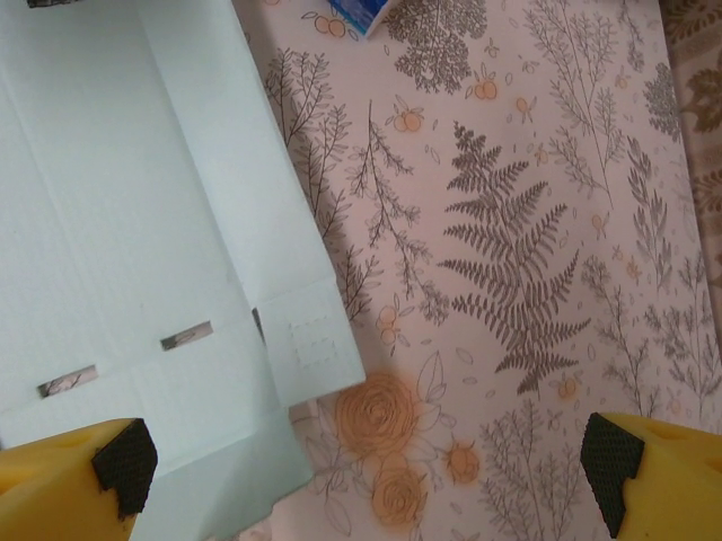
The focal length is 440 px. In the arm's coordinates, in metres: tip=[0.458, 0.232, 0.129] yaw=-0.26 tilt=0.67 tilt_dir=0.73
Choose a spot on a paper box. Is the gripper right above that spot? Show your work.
Paper box: pixel (156, 219)
Spot straight below the gripper: (269, 379)
Offset right in the image ≈ -0.047 m
Offset up in the image ≈ 0.069 m
Image right, in the arm's axes = (cos(yaw), sin(yaw)) = (cos(-0.26), sin(-0.26)) = (0.966, -0.257)
Image up, in the arm's axes = (-sin(yaw), cos(yaw)) = (0.257, 0.966)
Move = offset right × image right + offset up × image up = -0.047 × (0.966, -0.257) + 0.069 × (0.257, 0.966) = (-0.028, 0.079) m
Goal = tip + move = (0.458, 0.232) + (-0.028, 0.079) = (0.430, 0.311) m
Distance to move = √((-0.028)² + 0.079²) = 0.084 m
Lined up (within 0.02 m)? 0.084 ≥ 0.02, so no
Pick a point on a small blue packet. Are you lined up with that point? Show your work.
Small blue packet: pixel (364, 17)
Spot straight below the gripper: (269, 379)
Offset right in the image ≈ 0.045 m
Offset up in the image ≈ 0.174 m
Image right, in the arm's axes = (cos(yaw), sin(yaw)) = (cos(-0.26), sin(-0.26)) = (0.966, -0.257)
Image up, in the arm's axes = (-sin(yaw), cos(yaw)) = (0.257, 0.966)
Move = offset right × image right + offset up × image up = 0.045 × (0.966, -0.257) + 0.174 × (0.257, 0.966) = (0.088, 0.157) m
Goal = tip + move = (0.458, 0.232) + (0.088, 0.157) = (0.546, 0.389) m
Distance to move = √(0.088² + 0.157²) = 0.180 m
Lined up (within 0.02 m)? 0.180 ≥ 0.02, so no
